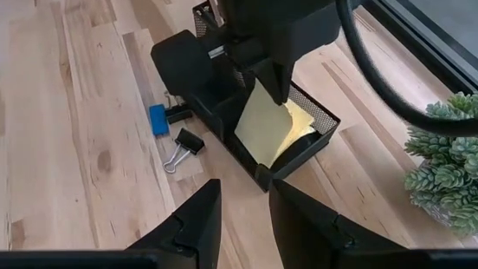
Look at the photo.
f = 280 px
* **forward gap from the fingertips along the approach axis to the black binder clip @ x=189, y=141:** 0.225 m
* **the black binder clip @ x=189, y=141 left or right of hand:** left
* **the blue block @ x=158, y=120 lateral offset from the gripper axis:** left: 0.093 m
* **finger-to-black organizer @ x=229, y=89 gap:** 0.264 m
